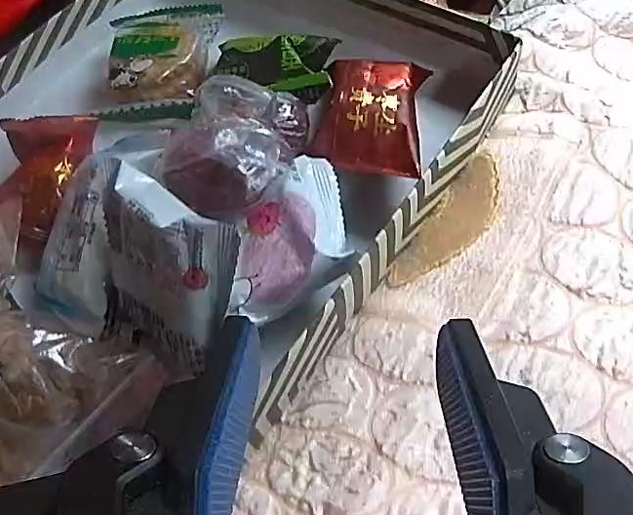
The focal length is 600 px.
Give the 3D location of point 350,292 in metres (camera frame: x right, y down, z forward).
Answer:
(0.011, 0.012, 0.199)

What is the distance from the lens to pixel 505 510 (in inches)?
2.88

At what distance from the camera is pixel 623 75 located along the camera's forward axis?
271mm

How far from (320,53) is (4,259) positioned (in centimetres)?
16.6

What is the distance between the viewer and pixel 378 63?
0.256 meters

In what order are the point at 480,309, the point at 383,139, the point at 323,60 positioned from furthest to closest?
the point at 323,60 → the point at 383,139 → the point at 480,309

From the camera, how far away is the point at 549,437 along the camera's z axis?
81 millimetres

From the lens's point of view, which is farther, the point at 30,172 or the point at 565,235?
the point at 30,172

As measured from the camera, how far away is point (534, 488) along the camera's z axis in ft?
0.250

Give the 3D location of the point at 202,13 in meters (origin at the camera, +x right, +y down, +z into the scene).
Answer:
(-0.061, -0.127, 0.292)

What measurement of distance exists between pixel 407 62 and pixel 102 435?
0.197 metres

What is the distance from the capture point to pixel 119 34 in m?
0.287

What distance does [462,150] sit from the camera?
0.764 ft

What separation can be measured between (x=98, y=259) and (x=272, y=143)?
78 millimetres

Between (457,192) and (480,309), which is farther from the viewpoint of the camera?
(457,192)

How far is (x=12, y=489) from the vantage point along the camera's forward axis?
7.6cm

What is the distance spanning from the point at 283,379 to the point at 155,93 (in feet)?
0.533

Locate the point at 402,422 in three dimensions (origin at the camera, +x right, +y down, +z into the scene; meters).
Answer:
(0.027, 0.054, 0.189)

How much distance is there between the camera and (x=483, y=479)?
0.270ft

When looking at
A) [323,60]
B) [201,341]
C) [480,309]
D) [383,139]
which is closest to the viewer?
[201,341]

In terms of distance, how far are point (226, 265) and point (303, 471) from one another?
0.073 m

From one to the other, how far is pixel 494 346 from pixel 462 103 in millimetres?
119
